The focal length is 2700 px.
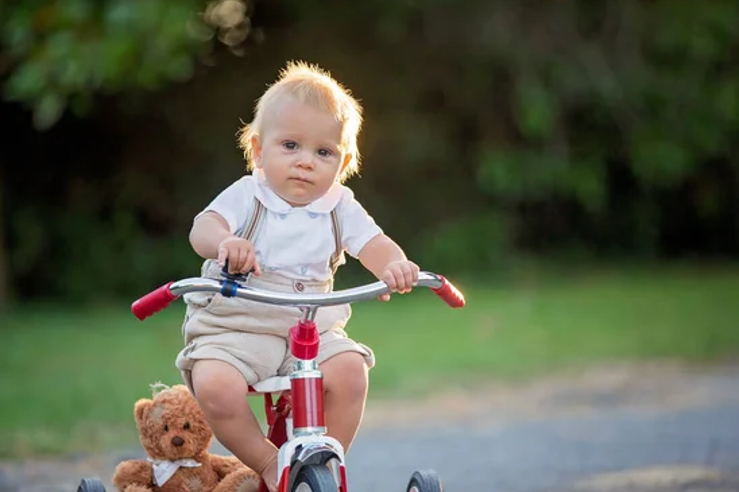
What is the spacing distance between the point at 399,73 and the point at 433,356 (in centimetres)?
1055

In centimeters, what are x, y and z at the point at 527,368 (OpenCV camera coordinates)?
(114, 88, 1944)

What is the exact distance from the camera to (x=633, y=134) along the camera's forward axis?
29257 mm

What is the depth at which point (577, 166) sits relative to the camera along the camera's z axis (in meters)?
30.3

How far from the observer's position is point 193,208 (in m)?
28.9

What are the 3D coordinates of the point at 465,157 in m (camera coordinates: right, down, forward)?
(1.15, -1.06, 32.16)

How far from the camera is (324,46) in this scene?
29401 millimetres

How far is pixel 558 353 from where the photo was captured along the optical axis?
2066cm

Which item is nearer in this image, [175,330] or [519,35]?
[175,330]

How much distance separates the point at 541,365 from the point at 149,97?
31.7 feet

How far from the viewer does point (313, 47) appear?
2915 cm

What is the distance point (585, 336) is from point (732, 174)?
41.6 feet

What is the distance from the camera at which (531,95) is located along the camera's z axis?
2783 cm

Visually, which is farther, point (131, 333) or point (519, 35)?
point (519, 35)

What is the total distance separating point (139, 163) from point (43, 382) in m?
11.5

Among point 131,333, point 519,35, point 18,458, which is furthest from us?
point 519,35

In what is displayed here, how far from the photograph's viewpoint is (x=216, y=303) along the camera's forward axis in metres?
7.10

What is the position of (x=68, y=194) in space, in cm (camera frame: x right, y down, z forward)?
(-325, -55, 2905)

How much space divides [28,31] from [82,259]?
25.6 ft

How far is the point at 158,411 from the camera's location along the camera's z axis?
7722 mm

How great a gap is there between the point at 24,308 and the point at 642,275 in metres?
7.97

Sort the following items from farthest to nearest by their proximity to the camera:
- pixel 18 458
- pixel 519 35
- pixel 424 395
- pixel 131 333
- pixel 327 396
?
pixel 519 35
pixel 131 333
pixel 424 395
pixel 18 458
pixel 327 396

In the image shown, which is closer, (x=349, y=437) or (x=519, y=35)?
(x=349, y=437)
